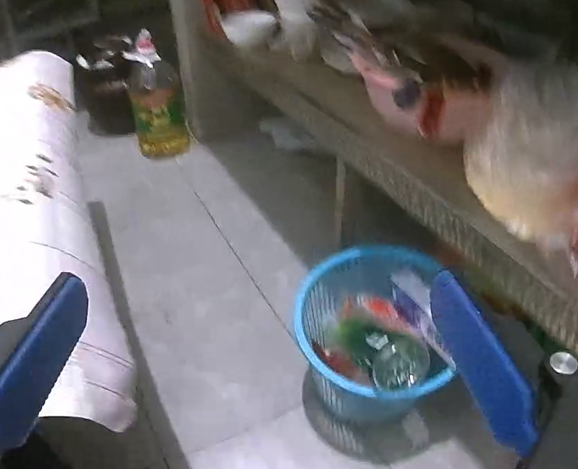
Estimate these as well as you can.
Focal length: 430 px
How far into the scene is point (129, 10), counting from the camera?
I'd say 138 centimeters.
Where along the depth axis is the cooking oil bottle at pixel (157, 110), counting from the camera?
114 centimeters from the camera.
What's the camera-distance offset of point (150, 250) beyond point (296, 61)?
The gap is 13 centimeters.
